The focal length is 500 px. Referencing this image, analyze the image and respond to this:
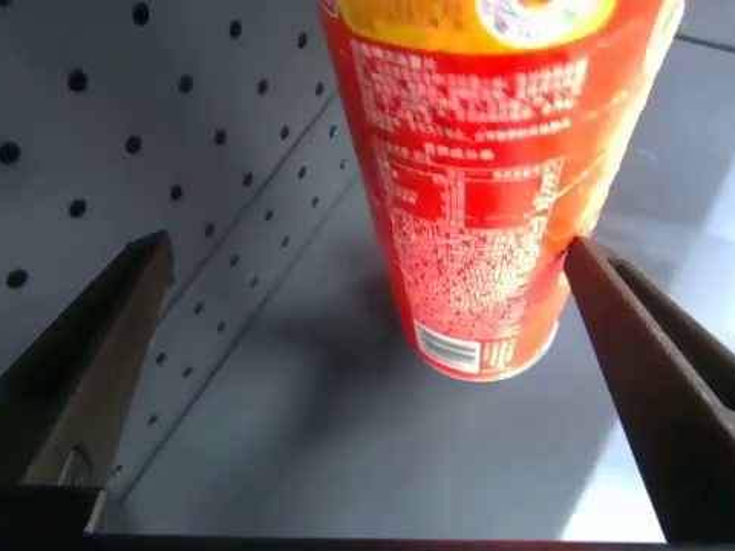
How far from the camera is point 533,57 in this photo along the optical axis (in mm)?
76

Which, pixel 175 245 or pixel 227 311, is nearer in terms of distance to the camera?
pixel 175 245

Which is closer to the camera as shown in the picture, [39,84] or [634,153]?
[39,84]

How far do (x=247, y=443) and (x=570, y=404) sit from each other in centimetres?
13.7

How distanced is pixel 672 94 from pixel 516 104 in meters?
0.244

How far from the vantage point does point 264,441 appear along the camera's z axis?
21.8cm

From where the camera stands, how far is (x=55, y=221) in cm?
13.8

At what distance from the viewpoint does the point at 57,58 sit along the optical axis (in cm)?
12.0

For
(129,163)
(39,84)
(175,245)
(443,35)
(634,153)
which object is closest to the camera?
(443,35)

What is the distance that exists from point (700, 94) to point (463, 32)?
260 millimetres

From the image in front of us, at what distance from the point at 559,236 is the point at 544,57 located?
0.179ft

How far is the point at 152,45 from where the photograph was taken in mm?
139

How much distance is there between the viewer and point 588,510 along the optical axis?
0.630ft

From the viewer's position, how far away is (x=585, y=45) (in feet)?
0.248

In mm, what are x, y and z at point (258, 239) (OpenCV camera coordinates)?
(-49, -16, 223)

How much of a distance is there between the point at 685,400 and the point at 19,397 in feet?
0.344

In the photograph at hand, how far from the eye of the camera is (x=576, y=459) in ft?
0.656

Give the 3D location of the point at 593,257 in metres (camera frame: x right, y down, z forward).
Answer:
(0.050, -0.004, 0.117)

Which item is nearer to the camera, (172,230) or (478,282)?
(478,282)

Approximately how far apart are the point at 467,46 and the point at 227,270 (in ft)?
0.526

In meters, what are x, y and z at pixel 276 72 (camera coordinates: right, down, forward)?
(-0.034, -0.076, 0.187)

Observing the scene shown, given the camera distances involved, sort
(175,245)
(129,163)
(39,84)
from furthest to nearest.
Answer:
(175,245) → (129,163) → (39,84)

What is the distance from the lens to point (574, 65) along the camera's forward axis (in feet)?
0.257
